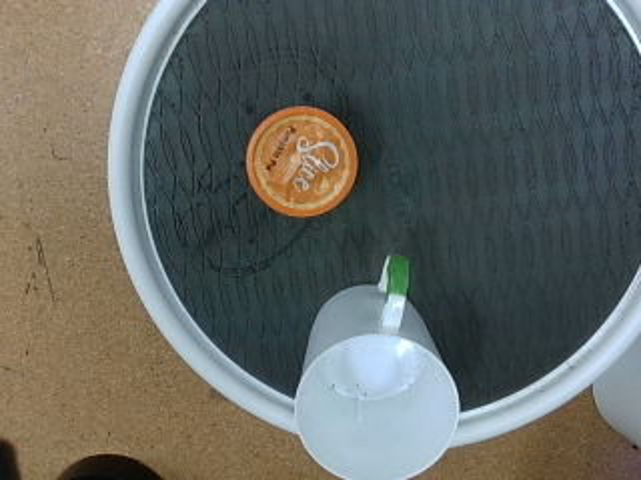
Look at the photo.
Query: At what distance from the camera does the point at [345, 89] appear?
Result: 313 mm
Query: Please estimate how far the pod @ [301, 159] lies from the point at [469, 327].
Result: 144 mm
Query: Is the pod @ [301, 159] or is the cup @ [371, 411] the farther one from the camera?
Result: the cup
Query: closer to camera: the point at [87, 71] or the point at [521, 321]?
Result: the point at [521, 321]
